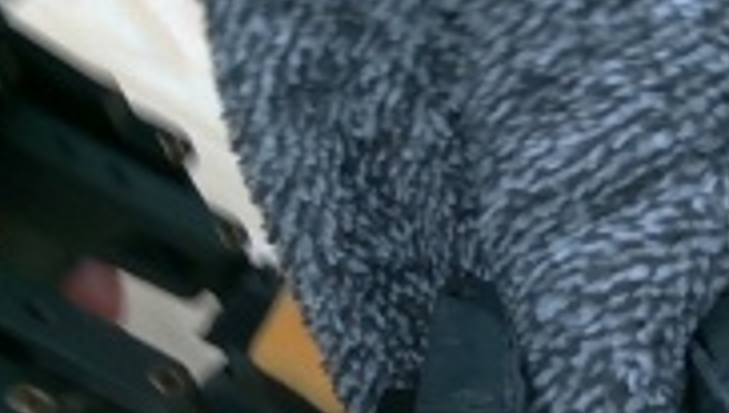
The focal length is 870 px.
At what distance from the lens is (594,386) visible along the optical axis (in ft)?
0.256

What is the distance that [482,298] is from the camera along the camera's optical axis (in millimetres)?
92

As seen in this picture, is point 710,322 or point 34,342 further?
point 34,342

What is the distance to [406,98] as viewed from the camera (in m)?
0.093

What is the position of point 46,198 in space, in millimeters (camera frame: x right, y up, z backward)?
(-57, 1, -172)

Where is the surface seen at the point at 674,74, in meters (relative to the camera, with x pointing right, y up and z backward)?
(0.032, 0.014, -0.087)

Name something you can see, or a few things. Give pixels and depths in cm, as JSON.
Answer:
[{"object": "grey cloth", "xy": [602, 62], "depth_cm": 8.8}]

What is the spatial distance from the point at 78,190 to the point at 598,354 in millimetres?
119

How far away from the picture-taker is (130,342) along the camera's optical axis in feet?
0.512

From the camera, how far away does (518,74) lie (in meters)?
0.091

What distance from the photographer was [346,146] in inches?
3.65

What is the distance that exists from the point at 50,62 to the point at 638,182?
12.8 centimetres

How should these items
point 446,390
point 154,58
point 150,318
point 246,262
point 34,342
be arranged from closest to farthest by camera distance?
point 446,390
point 34,342
point 246,262
point 150,318
point 154,58

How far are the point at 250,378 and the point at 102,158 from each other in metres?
0.051

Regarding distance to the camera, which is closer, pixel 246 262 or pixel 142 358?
pixel 142 358

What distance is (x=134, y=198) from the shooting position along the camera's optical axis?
0.175m

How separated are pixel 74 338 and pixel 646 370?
10.3cm

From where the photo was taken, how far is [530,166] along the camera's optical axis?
0.089 m
